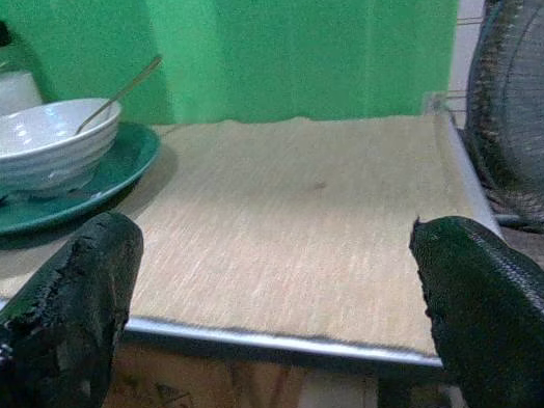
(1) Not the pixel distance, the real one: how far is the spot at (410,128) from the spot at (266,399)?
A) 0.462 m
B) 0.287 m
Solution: A)
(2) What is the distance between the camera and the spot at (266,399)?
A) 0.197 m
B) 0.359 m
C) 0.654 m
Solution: C)
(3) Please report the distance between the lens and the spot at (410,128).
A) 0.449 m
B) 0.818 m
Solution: A)
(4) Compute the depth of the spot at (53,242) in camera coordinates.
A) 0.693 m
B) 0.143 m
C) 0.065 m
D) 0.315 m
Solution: D)
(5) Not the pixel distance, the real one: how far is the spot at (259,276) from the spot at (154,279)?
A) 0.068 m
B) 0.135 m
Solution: A)
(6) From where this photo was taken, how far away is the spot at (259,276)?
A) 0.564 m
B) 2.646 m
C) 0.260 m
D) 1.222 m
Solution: C)
